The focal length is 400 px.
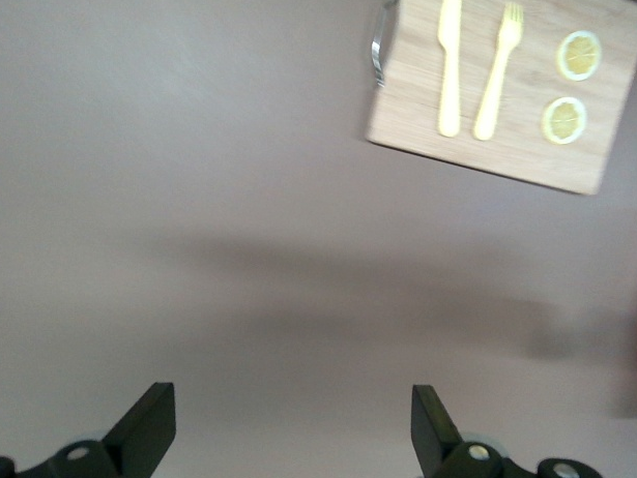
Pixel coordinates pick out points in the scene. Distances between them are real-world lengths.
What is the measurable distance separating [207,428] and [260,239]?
10.12 inches

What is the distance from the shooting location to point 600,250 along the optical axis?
57.7 cm

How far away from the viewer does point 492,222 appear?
0.53m

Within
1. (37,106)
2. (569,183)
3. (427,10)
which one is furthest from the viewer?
(569,183)

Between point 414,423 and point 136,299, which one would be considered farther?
point 136,299

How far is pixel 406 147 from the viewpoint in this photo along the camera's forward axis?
18.70 inches

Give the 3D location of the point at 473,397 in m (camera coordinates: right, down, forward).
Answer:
(0.229, 0.234, 0.586)

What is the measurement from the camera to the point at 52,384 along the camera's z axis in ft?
1.51

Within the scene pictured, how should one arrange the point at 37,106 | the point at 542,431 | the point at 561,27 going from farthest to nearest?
the point at 542,431
the point at 561,27
the point at 37,106

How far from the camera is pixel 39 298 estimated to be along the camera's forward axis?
43.9cm

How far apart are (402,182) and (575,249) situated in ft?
0.94

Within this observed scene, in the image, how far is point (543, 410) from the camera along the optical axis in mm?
619

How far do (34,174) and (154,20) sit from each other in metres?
0.20

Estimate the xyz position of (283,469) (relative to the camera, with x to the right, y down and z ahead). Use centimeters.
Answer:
(-4.8, 31.6, 54.7)

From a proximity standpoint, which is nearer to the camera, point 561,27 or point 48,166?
point 48,166

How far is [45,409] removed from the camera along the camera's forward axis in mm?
465

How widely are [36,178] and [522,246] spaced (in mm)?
593

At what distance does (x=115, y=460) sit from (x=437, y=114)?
0.46 m

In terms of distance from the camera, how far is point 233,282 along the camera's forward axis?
479 millimetres

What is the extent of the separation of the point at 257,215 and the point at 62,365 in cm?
28.3

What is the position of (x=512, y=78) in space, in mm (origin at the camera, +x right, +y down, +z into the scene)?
(231, -192, 474)

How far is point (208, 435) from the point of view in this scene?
0.51m
